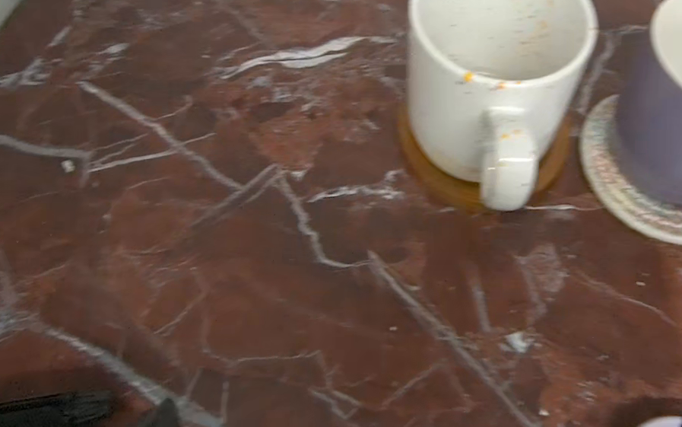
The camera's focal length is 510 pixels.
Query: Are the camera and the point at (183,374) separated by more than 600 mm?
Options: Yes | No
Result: No
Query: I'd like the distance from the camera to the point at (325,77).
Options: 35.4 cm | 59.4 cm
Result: 35.4 cm
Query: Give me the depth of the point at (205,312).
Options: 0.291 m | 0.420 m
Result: 0.291 m
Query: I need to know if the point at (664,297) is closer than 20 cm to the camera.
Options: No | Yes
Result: No
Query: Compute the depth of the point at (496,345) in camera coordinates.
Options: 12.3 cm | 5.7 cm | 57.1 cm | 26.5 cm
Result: 26.5 cm
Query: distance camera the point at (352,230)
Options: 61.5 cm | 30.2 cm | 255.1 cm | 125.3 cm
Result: 30.2 cm
